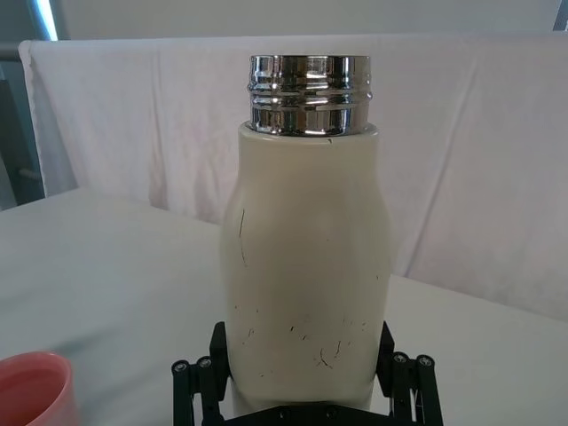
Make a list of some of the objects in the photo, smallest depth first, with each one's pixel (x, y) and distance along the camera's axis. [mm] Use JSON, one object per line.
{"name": "pink cup", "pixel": [36, 388], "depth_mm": 244}
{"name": "white cloth", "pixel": [473, 175], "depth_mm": 451}

